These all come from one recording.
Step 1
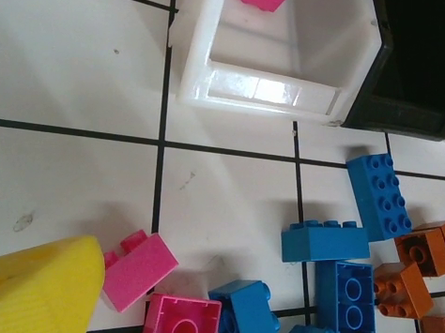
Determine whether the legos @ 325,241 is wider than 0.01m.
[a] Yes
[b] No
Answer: a
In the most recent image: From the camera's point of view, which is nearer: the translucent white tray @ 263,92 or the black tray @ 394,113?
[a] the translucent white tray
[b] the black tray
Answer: a
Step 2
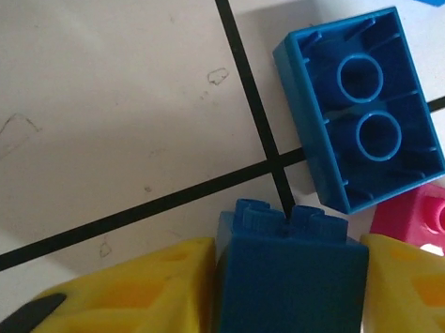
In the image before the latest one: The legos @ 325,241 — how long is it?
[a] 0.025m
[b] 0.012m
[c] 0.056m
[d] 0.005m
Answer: c
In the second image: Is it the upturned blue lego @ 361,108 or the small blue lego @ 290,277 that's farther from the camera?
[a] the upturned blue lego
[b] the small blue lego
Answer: a
